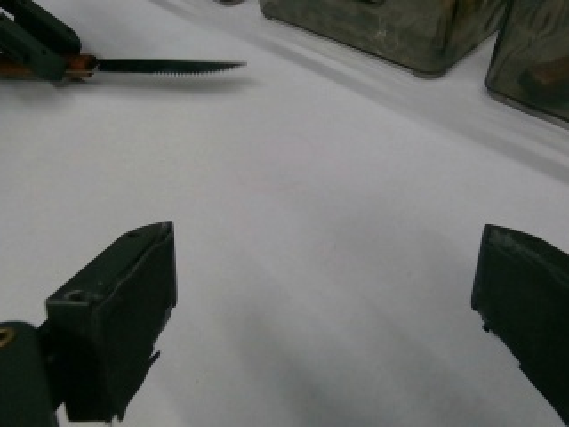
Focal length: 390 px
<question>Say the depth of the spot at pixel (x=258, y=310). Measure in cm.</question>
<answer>about 13.8 centimetres</answer>
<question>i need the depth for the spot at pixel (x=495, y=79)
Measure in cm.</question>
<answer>about 17.9 centimetres</answer>
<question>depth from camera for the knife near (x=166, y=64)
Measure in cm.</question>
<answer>about 23.3 centimetres</answer>
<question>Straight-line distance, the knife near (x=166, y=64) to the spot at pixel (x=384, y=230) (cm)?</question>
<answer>about 16.8 centimetres</answer>
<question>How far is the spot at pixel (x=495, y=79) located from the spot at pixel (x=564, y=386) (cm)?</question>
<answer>about 15.4 centimetres</answer>
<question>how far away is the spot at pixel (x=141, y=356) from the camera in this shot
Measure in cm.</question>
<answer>about 7.5 centimetres</answer>
